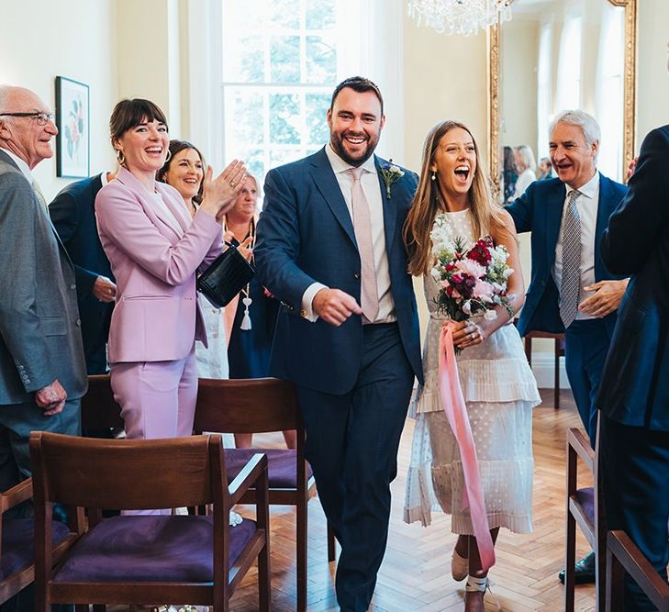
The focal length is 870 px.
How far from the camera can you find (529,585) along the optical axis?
3549 mm

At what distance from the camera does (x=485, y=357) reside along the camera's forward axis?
3.23 meters

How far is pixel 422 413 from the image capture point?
3.27 m

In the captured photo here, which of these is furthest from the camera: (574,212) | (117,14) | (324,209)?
(117,14)

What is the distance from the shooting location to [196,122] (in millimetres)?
7348

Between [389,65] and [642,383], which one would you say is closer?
[642,383]

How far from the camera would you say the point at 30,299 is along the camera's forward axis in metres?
2.76

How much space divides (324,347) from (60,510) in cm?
114

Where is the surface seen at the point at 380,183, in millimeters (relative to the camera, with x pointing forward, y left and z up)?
(3180, -169, 448)

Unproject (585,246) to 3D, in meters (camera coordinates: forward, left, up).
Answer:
(3.70, -1.07, 0.25)

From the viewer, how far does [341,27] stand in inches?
298

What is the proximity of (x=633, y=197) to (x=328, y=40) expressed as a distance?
18.7ft

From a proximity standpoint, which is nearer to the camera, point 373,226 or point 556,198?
point 373,226

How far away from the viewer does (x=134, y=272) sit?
118 inches

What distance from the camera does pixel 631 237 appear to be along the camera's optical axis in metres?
2.39

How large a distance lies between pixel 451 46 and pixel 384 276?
4.77 metres

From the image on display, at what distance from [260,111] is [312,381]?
5.11 metres

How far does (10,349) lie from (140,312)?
44 cm

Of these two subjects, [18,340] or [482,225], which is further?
[482,225]

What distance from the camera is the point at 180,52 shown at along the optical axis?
728 cm

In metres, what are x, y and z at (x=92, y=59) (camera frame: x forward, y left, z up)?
(6.35, 1.78, 1.81)

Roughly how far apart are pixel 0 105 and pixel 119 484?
4.87 ft

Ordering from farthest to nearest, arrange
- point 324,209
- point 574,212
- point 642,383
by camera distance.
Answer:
1. point 574,212
2. point 324,209
3. point 642,383
